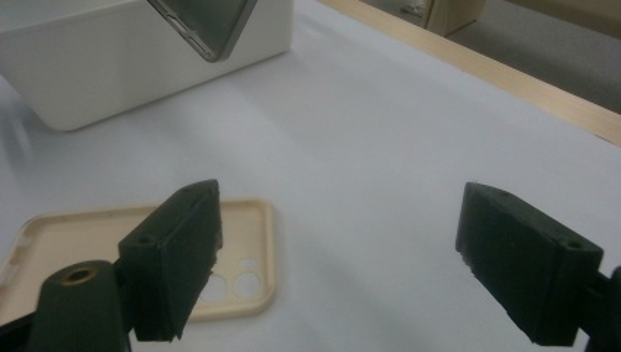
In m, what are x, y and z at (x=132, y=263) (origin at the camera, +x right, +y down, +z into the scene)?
(-0.036, 0.018, 0.065)

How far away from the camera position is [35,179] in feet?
0.822

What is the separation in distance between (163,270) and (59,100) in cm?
27.6

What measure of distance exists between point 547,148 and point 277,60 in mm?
286

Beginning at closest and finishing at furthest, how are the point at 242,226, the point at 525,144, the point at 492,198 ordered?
the point at 492,198, the point at 242,226, the point at 525,144

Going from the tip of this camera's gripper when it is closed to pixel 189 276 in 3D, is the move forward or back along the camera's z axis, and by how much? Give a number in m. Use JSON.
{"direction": "back", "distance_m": 0.037}

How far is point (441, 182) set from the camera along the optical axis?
0.256 m

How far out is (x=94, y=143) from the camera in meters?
0.278

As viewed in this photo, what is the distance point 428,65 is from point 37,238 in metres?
0.399

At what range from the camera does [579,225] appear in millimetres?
231

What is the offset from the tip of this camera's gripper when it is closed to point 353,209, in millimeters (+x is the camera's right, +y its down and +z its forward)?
(24, 19, 126)

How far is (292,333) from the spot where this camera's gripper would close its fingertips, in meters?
0.111

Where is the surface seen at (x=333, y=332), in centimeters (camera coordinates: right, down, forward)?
(1.3, 9.0, 18.3)

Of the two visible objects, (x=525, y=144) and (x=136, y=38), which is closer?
(x=136, y=38)

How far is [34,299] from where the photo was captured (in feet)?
0.624

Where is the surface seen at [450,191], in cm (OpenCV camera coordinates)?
(11.0, 1.3, 25.1)

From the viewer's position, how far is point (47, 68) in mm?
242

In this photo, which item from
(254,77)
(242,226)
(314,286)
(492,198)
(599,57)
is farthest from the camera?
(599,57)

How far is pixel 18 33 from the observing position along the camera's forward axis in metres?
0.220

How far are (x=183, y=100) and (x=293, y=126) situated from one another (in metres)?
0.117

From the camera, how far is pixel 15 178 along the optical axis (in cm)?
25.1

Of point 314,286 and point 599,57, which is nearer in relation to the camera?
point 314,286

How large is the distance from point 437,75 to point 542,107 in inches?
4.95

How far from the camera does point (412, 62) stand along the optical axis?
0.375 meters

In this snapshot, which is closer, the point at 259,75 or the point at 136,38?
the point at 136,38

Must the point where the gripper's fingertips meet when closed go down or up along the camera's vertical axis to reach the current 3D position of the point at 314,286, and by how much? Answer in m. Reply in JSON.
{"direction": "down", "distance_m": 0.064}

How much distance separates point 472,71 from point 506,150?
16.7 cm
